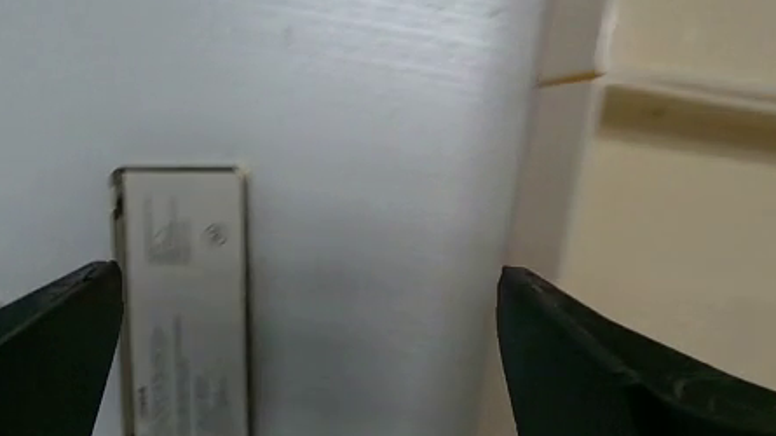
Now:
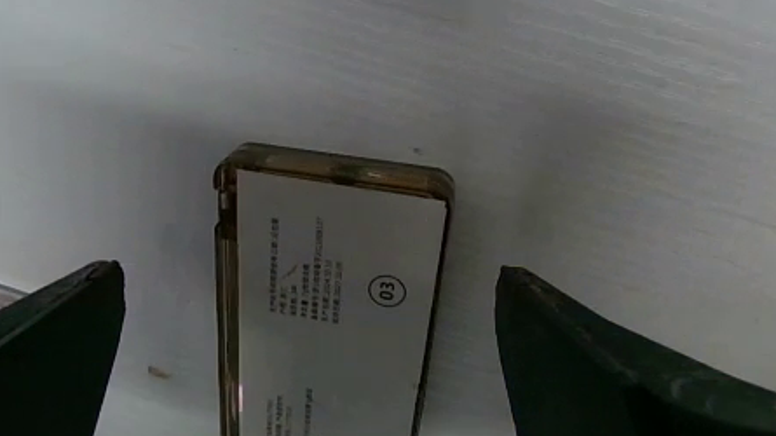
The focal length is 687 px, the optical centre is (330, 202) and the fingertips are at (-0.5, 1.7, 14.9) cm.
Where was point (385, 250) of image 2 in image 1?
[211, 207]
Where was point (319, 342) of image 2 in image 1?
[180, 280]
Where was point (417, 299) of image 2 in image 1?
[233, 237]
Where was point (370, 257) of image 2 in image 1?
[203, 213]
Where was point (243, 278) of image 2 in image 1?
[130, 243]
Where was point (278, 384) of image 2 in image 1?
[156, 319]
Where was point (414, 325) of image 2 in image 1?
[234, 255]
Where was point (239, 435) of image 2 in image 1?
[133, 370]
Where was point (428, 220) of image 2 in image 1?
[232, 185]
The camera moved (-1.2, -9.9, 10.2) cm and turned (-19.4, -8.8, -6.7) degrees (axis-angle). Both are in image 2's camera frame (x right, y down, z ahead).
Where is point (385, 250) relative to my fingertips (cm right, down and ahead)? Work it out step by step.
In image 1: (211, 207)
Lens distortion: small
Without the rotation = (211, 207) rotated by (19.4, 8.8, 6.7) degrees = (329, -41)
Disparity in y = -41 - 250 = -291 px
Pixels from centre = -41 - 202 = -243 px
Depth = (focal length * move down - pixels from centre * move ahead) / disparity = (687 * (-9.9) - (-243) * 10.2) / (-291) = (-6801.3 - (-2478.6)) / (-291) = -4322.7 / (-291) = 14.9 cm
Right of the camera = (x - centre x) * depth / focal length = (385 - 330) * 14.9 / 687 = 1.2 cm
Down from the camera = (y - centre y) * depth / focal length = (250 - 202) * 14.9 / 687 = 1.0 cm
From the fingertips = (right, down, depth) - fingertips = (1.2, 1.0, 14.9) - (-0.5, 1.7, 14.9) = (1.7, -0.7, 0.0) cm
Would closing now pinch that exact spot? yes
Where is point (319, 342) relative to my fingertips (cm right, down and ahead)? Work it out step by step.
In image 1: (180, 280)
Lens distortion: small
Without the rotation = (180, 280) rotated by (19.4, 8.8, 6.7) degrees = (292, 33)
Disparity in y = 33 - 342 = -309 px
Pixels from centre = 33 - 202 = -169 px
Depth = (focal length * move down - pixels from centre * move ahead) / disparity = (687 * (-9.9) - (-169) * 10.2) / (-309) = (-6801.3 - (-1723.8)) / (-309) = -5077.5 / (-309) = 16.4 cm
Right of the camera = (x - centre x) * depth / focal length = (319 - 330) * 16.4 / 687 = -0.3 cm
Down from the camera = (y - centre y) * depth / focal length = (342 - 202) * 16.4 / 687 = 3.3 cm
From the fingertips = (right, down, depth) - fingertips = (-0.3, 3.3, 16.4) - (-0.5, 1.7, 14.9) = (0.2, 1.6, 1.5) cm
Would closing now pinch that exact spot? no
